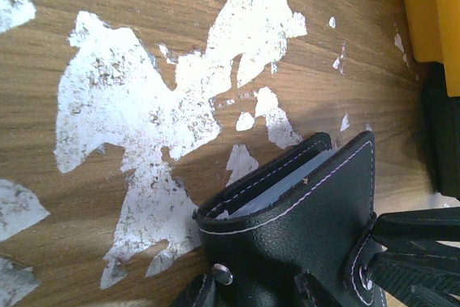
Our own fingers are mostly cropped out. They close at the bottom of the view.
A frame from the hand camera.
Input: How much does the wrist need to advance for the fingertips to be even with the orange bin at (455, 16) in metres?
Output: 0.086
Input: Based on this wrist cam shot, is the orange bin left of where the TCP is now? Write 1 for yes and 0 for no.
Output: 0
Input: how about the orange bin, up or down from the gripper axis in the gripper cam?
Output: up
